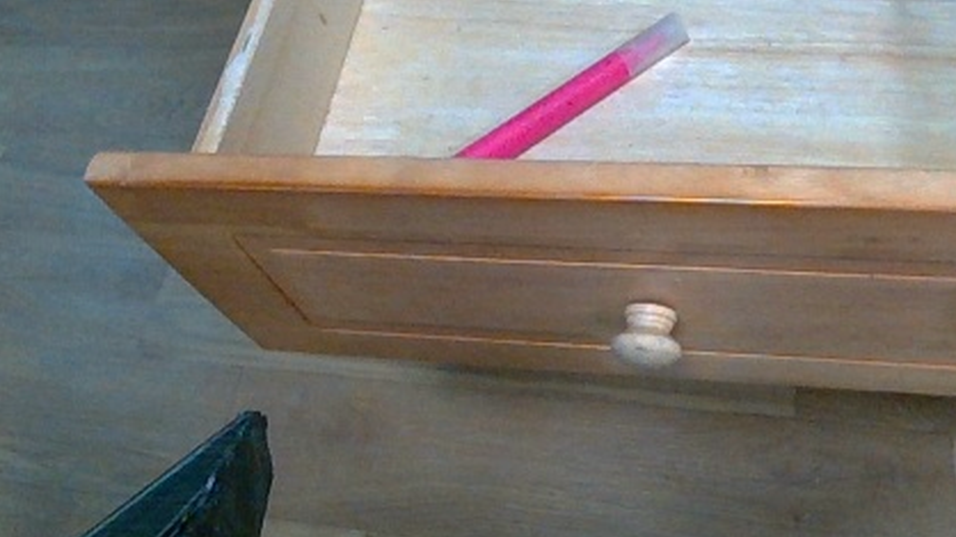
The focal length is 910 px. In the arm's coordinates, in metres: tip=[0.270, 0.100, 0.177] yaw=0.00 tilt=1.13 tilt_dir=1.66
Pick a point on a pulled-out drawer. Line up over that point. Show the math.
Pulled-out drawer: pixel (570, 268)
Spot straight below the gripper: below the picture
Error right in the picture ~ -0.030 m
Error up in the picture ~ 0.121 m
Picture right, in the arm's axes = (cos(yaw), sin(yaw)) = (cos(0.00), sin(0.00)) = (1.000, 0.000)
Picture up, in the arm's axes = (-sin(yaw), cos(yaw)) = (0.000, 1.000)
Move = error right * picture right + error up * picture up = -0.030 * (1.000, 0.000) + 0.121 * (0.000, 1.000) = (-0.030, 0.121) m
New position = tip + move = (0.270, 0.100) + (-0.030, 0.121) = (0.240, 0.221) m
Length of the move = sqrt((-0.030)**2 + 0.121**2) = 0.125 m
Lined up to begin with (within 0.02 m)? 0.125 >= 0.02, so no
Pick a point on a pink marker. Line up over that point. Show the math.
Pink marker: pixel (570, 94)
Spot straight below the gripper: below the picture
Error right in the picture ~ -0.037 m
Error up in the picture ~ 0.237 m
Picture right, in the arm's axes = (cos(yaw), sin(yaw)) = (cos(0.00), sin(0.00)) = (1.000, 0.000)
Picture up, in the arm's axes = (-sin(yaw), cos(yaw)) = (0.000, 1.000)
Move = error right * picture right + error up * picture up = -0.037 * (1.000, 0.000) + 0.237 * (0.000, 1.000) = (-0.037, 0.237) m
New position = tip + move = (0.270, 0.100) + (-0.037, 0.237) = (0.233, 0.337) m
Length of the move = sqrt((-0.037)**2 + 0.237**2) = 0.240 m
Lined up to begin with (within 0.02 m)? 0.240 >= 0.02, so no
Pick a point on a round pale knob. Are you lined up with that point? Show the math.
Round pale knob: pixel (650, 337)
Spot straight below the gripper: below the picture
Error right in the picture ~ -0.006 m
Error up in the picture ~ 0.105 m
Picture right, in the arm's axes = (cos(yaw), sin(yaw)) = (cos(0.00), sin(0.00)) = (1.000, 0.000)
Picture up, in the arm's axes = (-sin(yaw), cos(yaw)) = (0.000, 1.000)
Move = error right * picture right + error up * picture up = -0.006 * (1.000, 0.000) + 0.105 * (0.000, 1.000) = (-0.006, 0.105) m
New position = tip + move = (0.270, 0.100) + (-0.006, 0.105) = (0.264, 0.205) m
Length of the move = sqrt((-0.006)**2 + 0.105**2) = 0.105 m
Lined up (within 0.02 m)? 0.105 >= 0.02, so no
